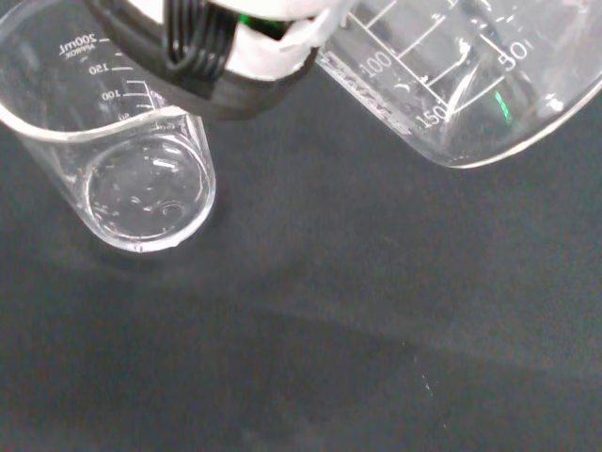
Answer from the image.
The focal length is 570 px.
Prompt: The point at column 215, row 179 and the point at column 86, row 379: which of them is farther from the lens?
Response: point at column 215, row 179

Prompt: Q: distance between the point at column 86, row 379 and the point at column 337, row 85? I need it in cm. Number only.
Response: 19.1

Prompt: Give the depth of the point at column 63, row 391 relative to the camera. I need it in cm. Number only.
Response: 24.0

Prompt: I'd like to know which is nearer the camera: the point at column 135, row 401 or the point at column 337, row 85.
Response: point at column 135, row 401

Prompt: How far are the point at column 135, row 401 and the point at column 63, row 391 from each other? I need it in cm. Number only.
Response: 3.0

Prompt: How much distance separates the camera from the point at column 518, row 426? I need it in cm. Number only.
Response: 24.2

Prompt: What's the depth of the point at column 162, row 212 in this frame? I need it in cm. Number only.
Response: 26.4

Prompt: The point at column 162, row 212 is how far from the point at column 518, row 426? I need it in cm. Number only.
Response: 18.0

